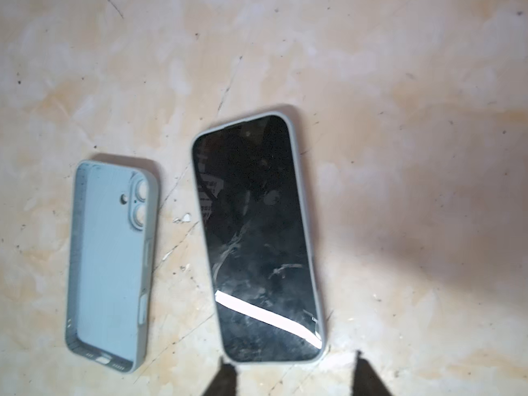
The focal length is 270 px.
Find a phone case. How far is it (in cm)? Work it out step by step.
Location: (112, 245)
Opposite edges: (103, 364), (118, 165)
Span in the image = √((118 − 103)² + (364 − 165)²) = 200 px
Actual span ≈ 15.3 cm
Distance = focal length × actual span ÷ span in the image = 270 × 15.3 ÷ 200 = 20.7 cm
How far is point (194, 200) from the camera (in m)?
0.20
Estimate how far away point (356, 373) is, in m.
0.09
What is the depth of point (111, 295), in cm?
22.0
